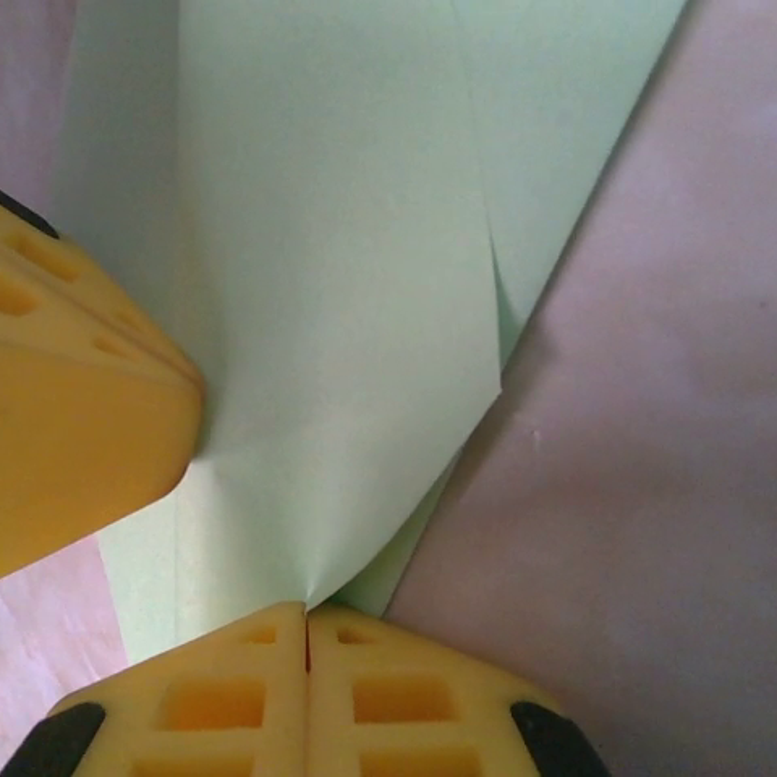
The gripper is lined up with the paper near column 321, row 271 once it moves zero centimetres right and five centimetres up.
